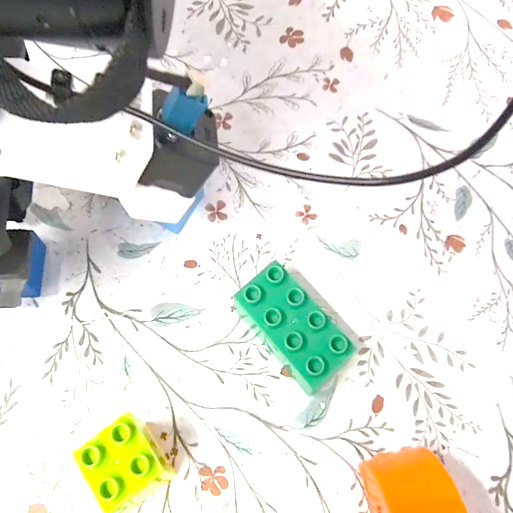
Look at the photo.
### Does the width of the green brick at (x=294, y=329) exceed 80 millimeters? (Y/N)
N.

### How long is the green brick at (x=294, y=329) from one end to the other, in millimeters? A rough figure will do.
Roughly 65 millimeters.

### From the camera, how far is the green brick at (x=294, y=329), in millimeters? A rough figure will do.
Roughly 263 millimeters.

